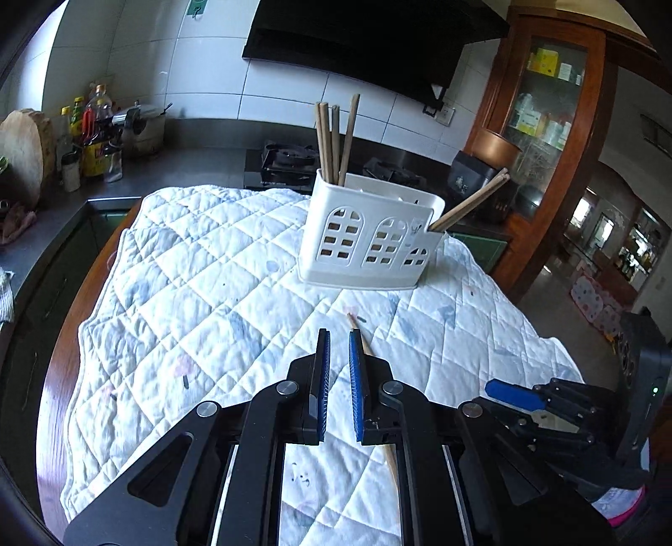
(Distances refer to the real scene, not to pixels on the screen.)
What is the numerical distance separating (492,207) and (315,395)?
1.128 m

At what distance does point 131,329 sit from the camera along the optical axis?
0.701ft

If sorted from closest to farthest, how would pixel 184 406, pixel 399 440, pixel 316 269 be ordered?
pixel 399 440 < pixel 184 406 < pixel 316 269

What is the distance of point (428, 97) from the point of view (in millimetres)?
946

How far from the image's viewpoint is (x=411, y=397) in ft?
0.244

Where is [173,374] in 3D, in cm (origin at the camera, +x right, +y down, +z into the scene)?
(-16.0, 9.9, 19.9)

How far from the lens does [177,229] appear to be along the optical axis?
37.1 cm

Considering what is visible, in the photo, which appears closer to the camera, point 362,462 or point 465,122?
point 362,462

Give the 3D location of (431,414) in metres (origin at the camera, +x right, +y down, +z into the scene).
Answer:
(0.028, 0.043, 0.066)

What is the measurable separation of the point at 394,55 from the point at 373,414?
119.3 cm

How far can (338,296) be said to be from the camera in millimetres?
353

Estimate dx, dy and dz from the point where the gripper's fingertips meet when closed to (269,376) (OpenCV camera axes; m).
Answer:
(-0.068, 0.068, 0.101)

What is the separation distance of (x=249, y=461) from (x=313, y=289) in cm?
30.2

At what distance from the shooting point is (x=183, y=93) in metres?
0.703

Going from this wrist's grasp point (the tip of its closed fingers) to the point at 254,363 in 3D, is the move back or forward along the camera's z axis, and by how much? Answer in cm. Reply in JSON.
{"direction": "forward", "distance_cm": 10.8}

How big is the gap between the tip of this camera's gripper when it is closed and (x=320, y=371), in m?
0.041

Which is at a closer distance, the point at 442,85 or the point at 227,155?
the point at 227,155

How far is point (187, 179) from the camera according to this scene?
588 mm

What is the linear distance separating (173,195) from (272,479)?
1.871ft

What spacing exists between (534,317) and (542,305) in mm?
409

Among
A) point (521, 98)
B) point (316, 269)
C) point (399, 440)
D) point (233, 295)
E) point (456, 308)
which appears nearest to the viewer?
point (399, 440)

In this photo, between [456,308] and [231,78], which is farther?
[231,78]

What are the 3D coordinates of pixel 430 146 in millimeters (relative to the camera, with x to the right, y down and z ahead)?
(479, -657, 1191)

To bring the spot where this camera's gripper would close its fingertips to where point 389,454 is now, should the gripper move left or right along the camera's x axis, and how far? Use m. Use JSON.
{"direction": "right", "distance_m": 0.047}

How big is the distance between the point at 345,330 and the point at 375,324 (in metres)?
0.045

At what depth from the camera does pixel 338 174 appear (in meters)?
0.269

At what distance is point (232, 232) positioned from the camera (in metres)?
0.405
